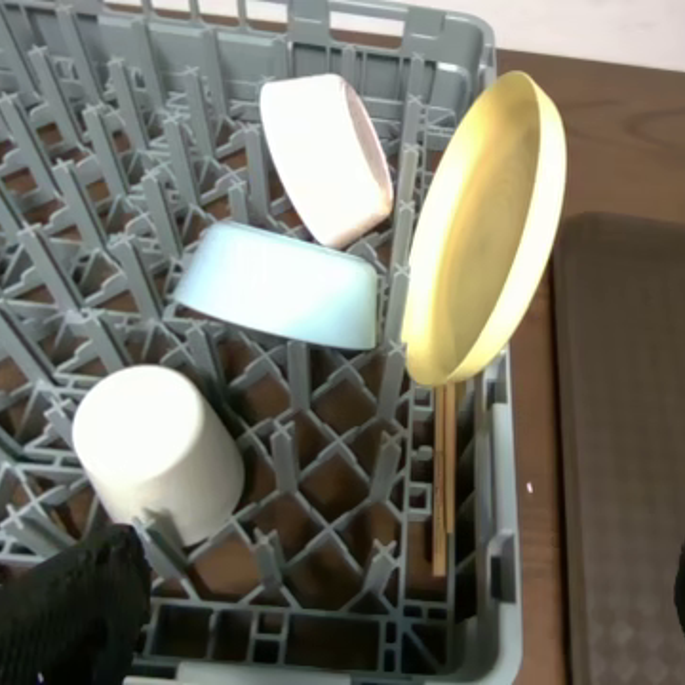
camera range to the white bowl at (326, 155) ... 36.6 cm
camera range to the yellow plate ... 38.9 cm
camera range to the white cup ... 27.4 cm
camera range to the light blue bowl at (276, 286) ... 31.2 cm
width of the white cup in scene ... 6.4 cm
